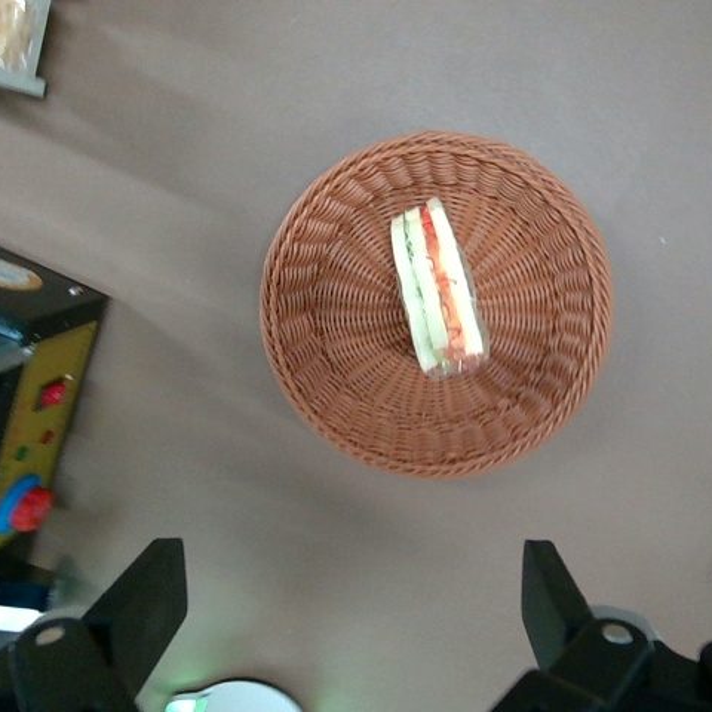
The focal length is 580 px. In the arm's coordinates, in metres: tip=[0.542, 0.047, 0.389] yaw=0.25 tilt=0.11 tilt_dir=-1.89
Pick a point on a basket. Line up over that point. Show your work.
Basket: at (335, 337)
Where the gripper would land: (408, 319)
Gap right in the picture ≈ -0.068 m
Gap up in the picture ≈ -0.019 m
Picture right, in the arm's axes = (cos(yaw), sin(yaw)) = (cos(0.25), sin(0.25)) = (0.969, 0.247)
Picture up, in the arm's axes = (-sin(yaw), cos(yaw)) = (-0.247, 0.969)
Move = gap right · picture right + gap up · picture up = -0.068 · (0.969, 0.247) + (-0.019) · (-0.247, 0.969) = (-0.061, -0.035) m
Goal = tip + move = (0.542, 0.047) + (-0.061, -0.035) = (0.481, 0.012) m
Length of the move = √((-0.061)² + (-0.035)²) = 0.070 m
Lined up before the move (within 0.02 m)? 0.070 ≥ 0.02, so no
